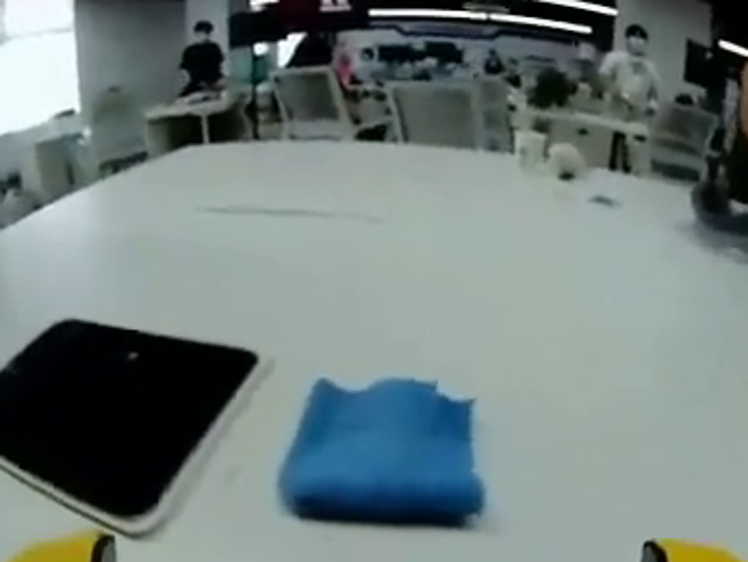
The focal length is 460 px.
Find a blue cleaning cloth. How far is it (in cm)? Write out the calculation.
Pixel: (378, 454)
Endpoints: (289, 451), (471, 451)
Span in pixels = 471 - 289 = 182 px
Physical span ≈ 9.8 cm
Depth = focal length * physical span / span in pixels = 460 * 9.8 / 182 = 24.8 cm
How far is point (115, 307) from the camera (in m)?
0.398
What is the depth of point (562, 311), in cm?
37.9
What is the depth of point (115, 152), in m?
3.195
